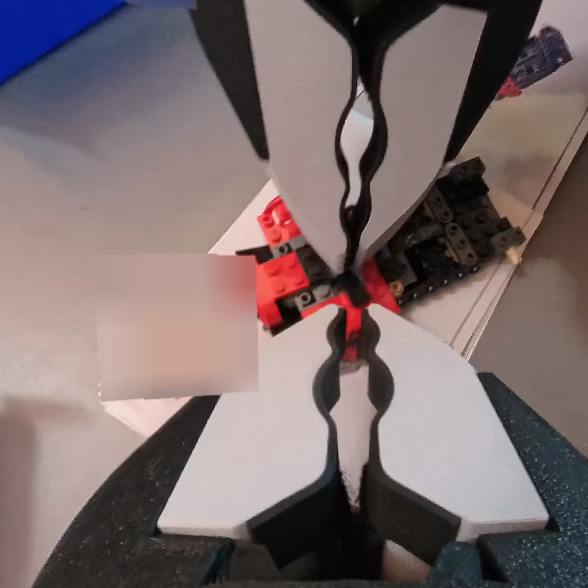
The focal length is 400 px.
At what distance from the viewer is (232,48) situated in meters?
0.115

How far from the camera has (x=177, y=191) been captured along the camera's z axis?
0.729 feet

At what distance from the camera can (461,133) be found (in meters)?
0.126

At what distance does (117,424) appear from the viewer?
17.5cm

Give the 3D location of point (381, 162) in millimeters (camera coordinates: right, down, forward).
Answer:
(30, -41, 132)

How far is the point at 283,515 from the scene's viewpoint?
0.064m

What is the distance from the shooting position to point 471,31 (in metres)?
0.110

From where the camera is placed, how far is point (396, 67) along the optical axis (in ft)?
0.379

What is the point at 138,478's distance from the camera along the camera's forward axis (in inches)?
2.90

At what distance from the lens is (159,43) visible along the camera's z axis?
0.867 ft
